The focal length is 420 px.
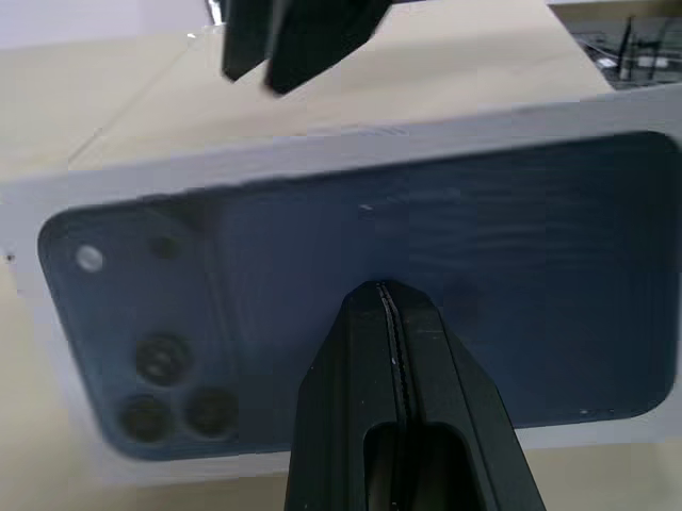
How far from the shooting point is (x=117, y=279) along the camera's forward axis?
10.1 cm

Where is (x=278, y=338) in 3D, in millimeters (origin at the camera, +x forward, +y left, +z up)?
(102, 15, -20)

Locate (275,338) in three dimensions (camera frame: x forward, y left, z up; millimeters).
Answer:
(102, 16, -20)

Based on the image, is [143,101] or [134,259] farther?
[143,101]

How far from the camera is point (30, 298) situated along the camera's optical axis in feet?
0.334

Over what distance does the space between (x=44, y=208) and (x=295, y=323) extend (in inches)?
2.53

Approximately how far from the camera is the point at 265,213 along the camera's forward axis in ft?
0.315

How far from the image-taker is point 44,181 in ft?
0.312

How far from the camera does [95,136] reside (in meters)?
0.331

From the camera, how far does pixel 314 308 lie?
0.330ft

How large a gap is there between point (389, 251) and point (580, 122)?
1.89 inches

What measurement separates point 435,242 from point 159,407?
0.081 m

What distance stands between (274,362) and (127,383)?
0.039m

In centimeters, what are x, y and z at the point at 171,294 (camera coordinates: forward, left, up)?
(10.1, 4.1, -0.9)

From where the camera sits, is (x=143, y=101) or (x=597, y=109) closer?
(x=597, y=109)

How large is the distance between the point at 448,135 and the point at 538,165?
0.021 meters

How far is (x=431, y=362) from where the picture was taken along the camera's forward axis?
6.7cm

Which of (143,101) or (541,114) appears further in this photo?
(143,101)

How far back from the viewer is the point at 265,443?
0.108 m

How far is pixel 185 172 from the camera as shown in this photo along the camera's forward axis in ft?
0.310
